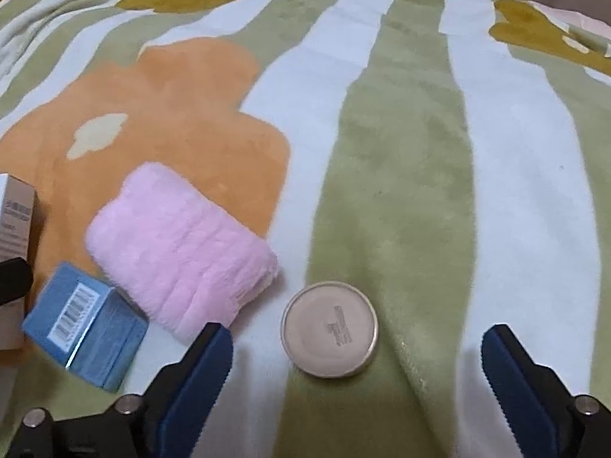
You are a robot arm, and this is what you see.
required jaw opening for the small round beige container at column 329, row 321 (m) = 0.034
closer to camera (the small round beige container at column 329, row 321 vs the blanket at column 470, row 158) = small round beige container
